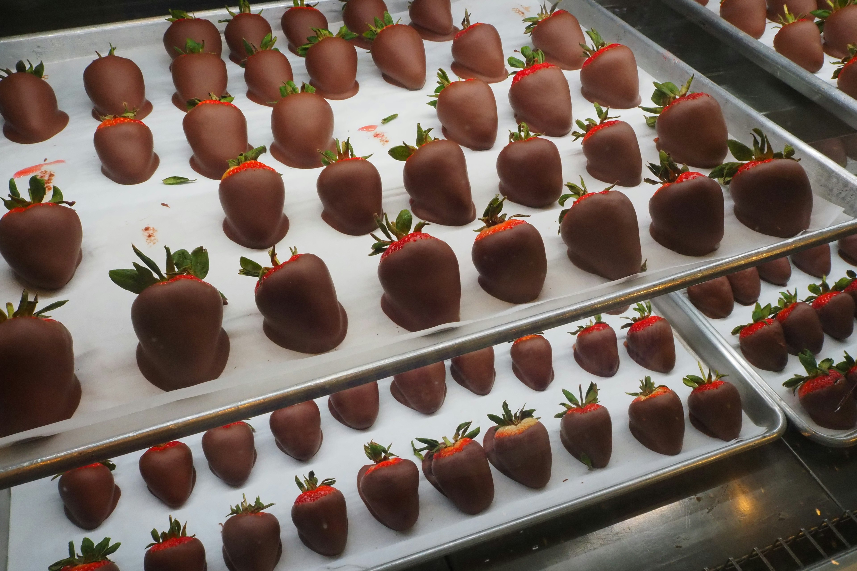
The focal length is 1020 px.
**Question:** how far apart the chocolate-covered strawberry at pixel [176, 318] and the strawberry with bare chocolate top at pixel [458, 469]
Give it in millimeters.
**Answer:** Approx. 194 millimeters.

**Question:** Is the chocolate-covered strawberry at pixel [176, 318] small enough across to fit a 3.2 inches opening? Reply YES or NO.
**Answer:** YES.

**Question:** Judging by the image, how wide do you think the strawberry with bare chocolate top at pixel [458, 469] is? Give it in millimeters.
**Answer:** Approx. 34 millimeters.

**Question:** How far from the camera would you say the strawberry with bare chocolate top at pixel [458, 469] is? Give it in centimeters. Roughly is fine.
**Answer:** Approx. 56 centimeters.

